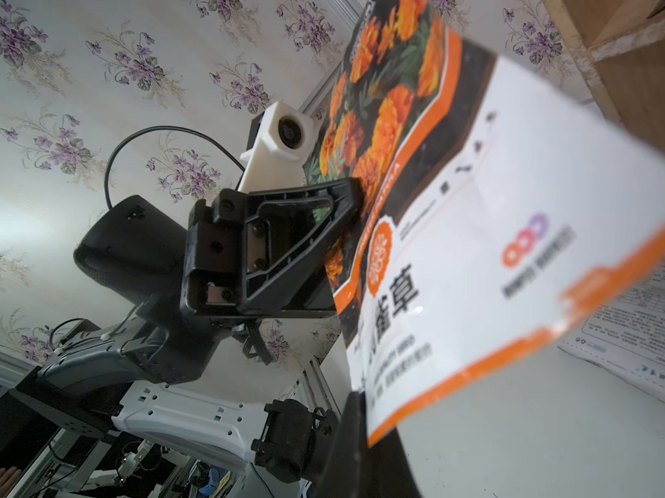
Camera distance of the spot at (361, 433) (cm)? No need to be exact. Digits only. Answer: 7
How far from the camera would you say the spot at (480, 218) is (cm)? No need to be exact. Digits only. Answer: 5
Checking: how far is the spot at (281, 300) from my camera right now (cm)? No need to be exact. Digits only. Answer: 17
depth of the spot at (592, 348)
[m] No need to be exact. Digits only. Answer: 0.27
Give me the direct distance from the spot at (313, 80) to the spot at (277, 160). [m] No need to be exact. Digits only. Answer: 0.61
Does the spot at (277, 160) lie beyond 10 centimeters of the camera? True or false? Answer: true
